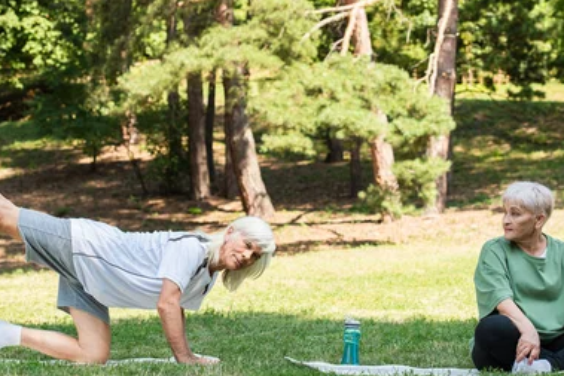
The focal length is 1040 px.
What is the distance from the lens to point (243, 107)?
23684 mm

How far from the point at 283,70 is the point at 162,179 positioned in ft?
35.2

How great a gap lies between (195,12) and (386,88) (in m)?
4.15

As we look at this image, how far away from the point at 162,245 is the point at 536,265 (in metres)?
2.35

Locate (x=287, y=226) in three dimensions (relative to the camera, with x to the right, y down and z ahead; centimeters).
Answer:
(13, 88, 2377)

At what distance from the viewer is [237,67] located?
1856 cm

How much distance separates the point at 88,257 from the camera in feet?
21.3

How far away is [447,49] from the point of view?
22185 mm

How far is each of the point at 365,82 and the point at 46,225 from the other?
1220 cm

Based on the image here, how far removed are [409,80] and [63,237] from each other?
13003 millimetres

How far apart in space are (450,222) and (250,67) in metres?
6.16

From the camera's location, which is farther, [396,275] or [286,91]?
[286,91]

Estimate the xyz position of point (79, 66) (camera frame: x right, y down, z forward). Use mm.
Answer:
(-5453, -3286, 27699)

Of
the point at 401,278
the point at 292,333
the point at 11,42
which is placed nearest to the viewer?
the point at 292,333

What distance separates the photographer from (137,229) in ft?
81.7

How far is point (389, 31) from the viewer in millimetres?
26093

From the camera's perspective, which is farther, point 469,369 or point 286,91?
point 286,91

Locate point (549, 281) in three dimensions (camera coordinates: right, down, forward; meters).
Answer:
(1.67, 0.58, 6.56)

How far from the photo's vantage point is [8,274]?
20242 millimetres

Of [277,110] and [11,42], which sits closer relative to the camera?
[277,110]

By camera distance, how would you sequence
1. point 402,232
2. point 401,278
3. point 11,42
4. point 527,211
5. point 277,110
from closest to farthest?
point 527,211
point 401,278
point 277,110
point 402,232
point 11,42

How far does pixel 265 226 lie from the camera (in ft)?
21.0

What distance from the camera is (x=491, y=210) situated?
902 inches
